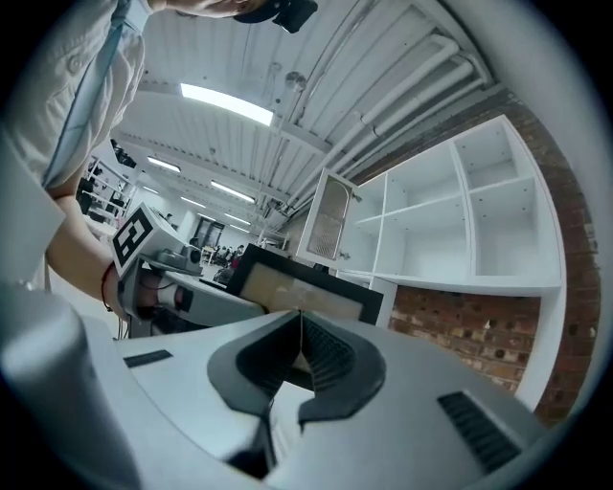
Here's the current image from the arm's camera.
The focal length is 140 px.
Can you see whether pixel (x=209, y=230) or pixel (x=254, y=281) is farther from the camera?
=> pixel (x=209, y=230)
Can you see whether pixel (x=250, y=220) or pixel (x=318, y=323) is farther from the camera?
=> pixel (x=250, y=220)
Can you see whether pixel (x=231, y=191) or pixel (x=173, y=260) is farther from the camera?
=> pixel (x=231, y=191)
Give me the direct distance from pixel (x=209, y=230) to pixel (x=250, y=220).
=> approx. 1.42 metres
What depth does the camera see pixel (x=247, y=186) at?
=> approx. 3.24 metres
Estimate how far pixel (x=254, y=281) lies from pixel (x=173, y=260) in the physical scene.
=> approx. 0.10 metres
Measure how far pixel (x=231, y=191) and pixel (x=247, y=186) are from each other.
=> approx. 0.64 metres
